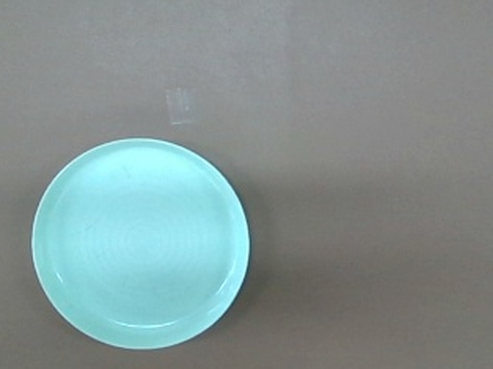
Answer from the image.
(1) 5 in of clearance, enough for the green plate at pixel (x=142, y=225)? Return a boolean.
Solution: False
